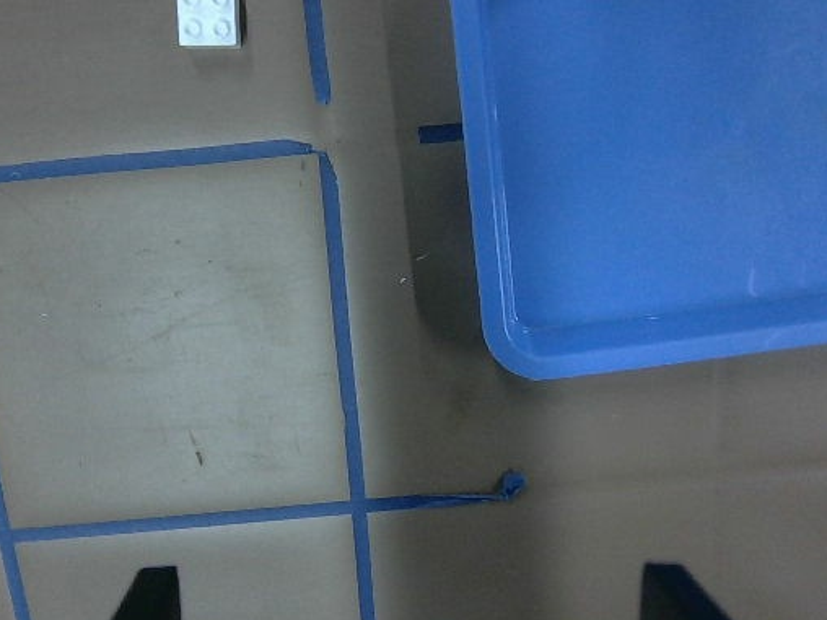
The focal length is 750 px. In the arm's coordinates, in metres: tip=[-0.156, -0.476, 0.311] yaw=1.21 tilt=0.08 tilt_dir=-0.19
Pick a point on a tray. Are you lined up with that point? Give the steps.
Tray: at (665, 67)
Where the gripper would land: (372, 298)
Gap right in the image ~ 0.175 m
Gap up in the image ~ 0.134 m
Image right, in the arm's axes = (cos(yaw), sin(yaw)) = (cos(1.21), sin(1.21)) = (0.353, 0.936)
Image up, in the arm's axes = (-sin(yaw), cos(yaw)) = (-0.936, 0.353)
Move = gap right * image right + gap up * image up = 0.175 * (0.353, 0.936) + 0.134 * (-0.936, 0.353) = (-0.064, 0.211) m
Target = tip + move = (-0.156, -0.476) + (-0.064, 0.211) = (-0.220, -0.265) m
Length of the move = sqrt((-0.064)**2 + 0.211**2) = 0.220 m
Lined up (within 0.02 m)? 0.220 >= 0.02, so no
